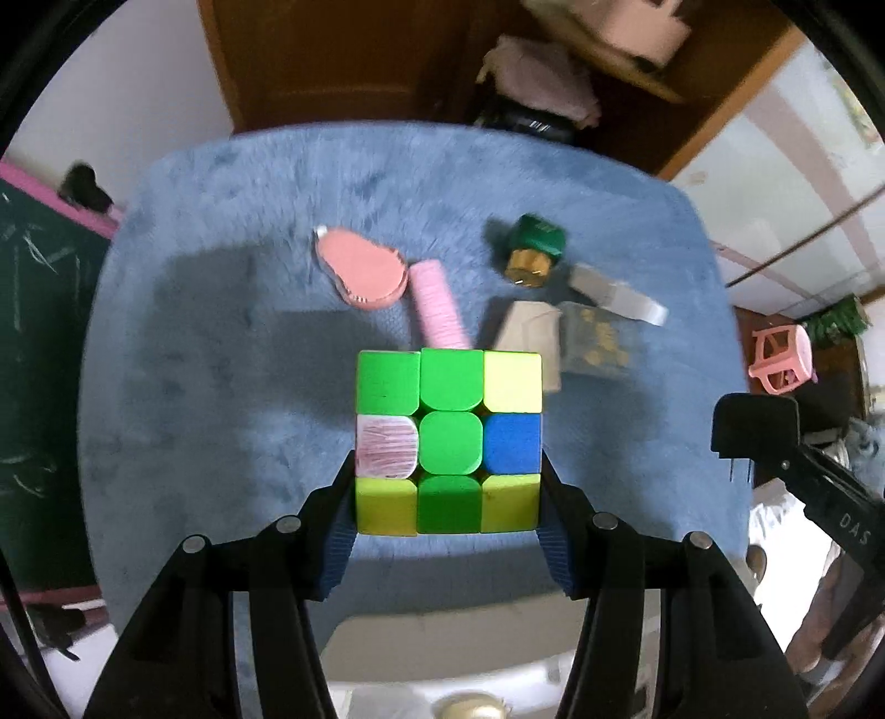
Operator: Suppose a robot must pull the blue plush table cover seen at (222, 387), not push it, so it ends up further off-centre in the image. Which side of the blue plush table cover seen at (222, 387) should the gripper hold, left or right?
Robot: Left
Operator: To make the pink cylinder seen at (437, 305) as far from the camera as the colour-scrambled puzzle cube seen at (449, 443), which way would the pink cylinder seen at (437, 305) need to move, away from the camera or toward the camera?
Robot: Toward the camera
